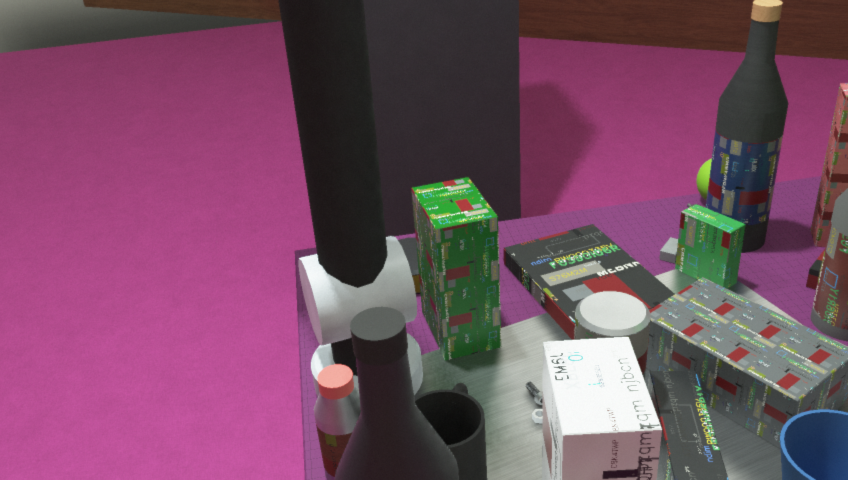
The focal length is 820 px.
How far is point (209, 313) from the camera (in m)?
2.37
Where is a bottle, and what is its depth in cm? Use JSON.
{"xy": [750, 131], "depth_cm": 93.7}
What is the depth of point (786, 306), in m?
0.92
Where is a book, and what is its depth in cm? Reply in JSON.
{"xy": [579, 272], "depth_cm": 96.1}
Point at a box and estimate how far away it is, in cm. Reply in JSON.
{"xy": [747, 357], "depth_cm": 75.4}
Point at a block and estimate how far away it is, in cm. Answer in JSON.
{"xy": [669, 251], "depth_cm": 100.5}
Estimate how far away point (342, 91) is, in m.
0.65
